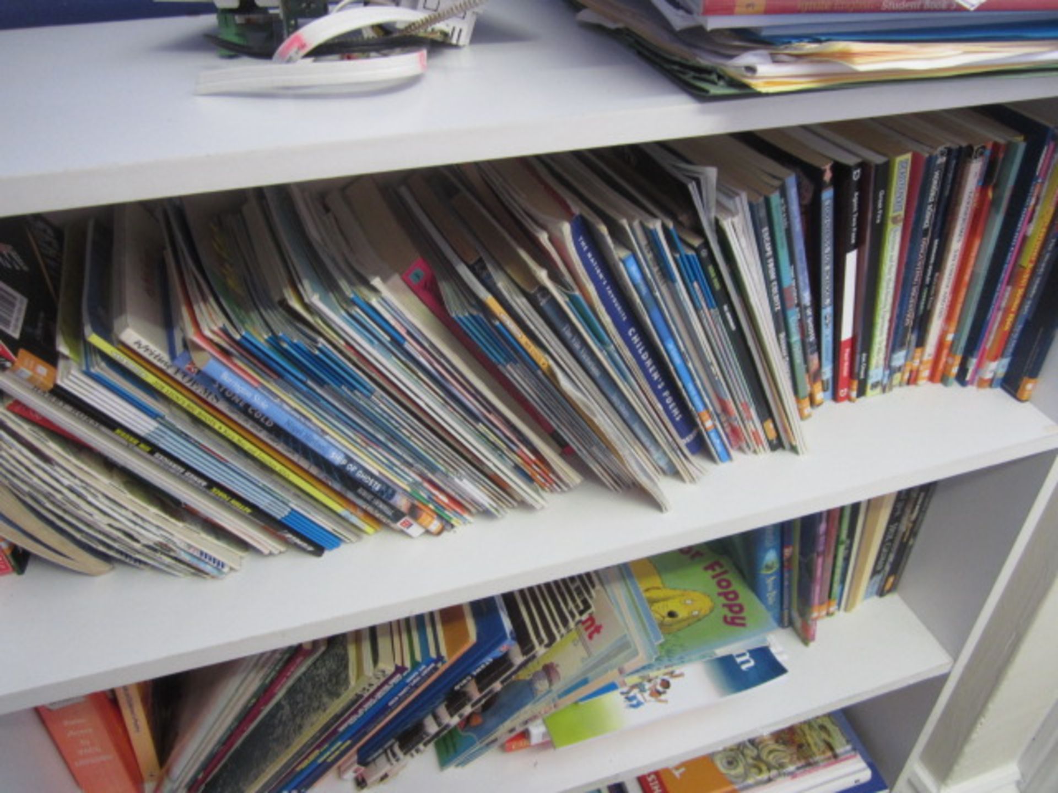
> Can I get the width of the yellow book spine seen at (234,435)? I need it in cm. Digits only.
0.8
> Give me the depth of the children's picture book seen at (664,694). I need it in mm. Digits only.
1047
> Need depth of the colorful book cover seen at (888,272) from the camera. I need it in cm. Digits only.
83.6
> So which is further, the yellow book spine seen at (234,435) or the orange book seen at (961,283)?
orange book
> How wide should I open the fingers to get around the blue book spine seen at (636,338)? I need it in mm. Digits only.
14
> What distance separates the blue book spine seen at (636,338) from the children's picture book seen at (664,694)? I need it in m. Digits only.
0.422
